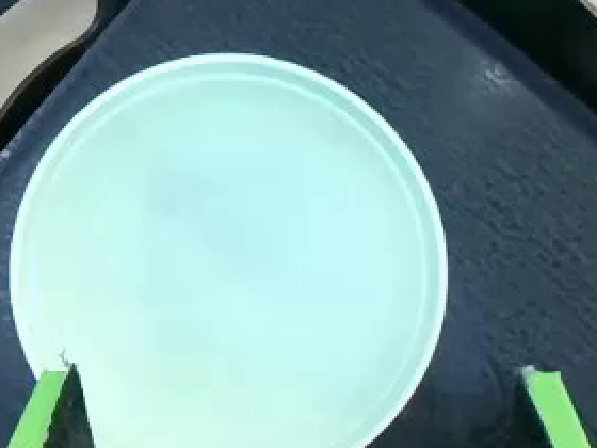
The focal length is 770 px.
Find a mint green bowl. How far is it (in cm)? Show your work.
Location: (229, 246)
Edge pixels: (89, 103), (372, 439)
Apparent span = √((372 − 89)² + (439 − 103)²) = 439 px
Physical span ≈ 11.3 cm
Distance = focal length × physical span / apparent span = 770 × 11.3 / 439 = 19.8 cm
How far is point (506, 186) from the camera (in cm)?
26.7
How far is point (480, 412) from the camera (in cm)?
25.2
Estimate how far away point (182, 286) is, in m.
0.194
